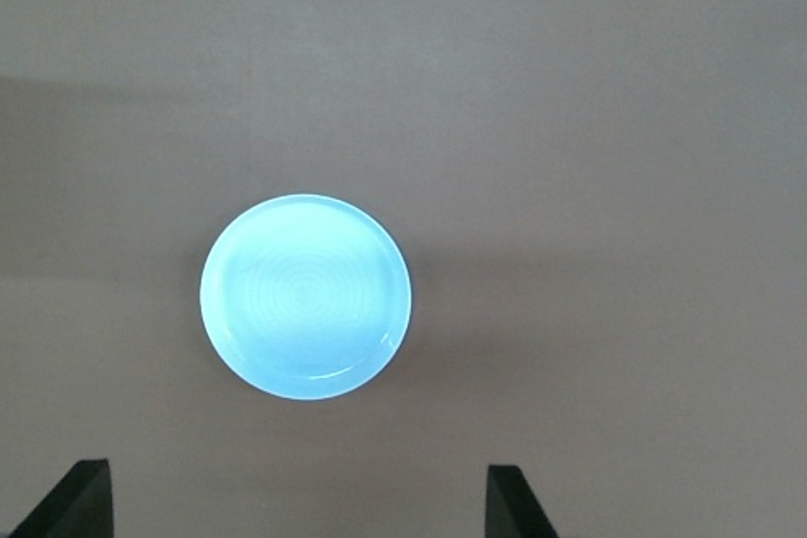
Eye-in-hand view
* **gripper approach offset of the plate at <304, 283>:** 41.3 cm
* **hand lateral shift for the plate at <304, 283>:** 2.4 cm to the left
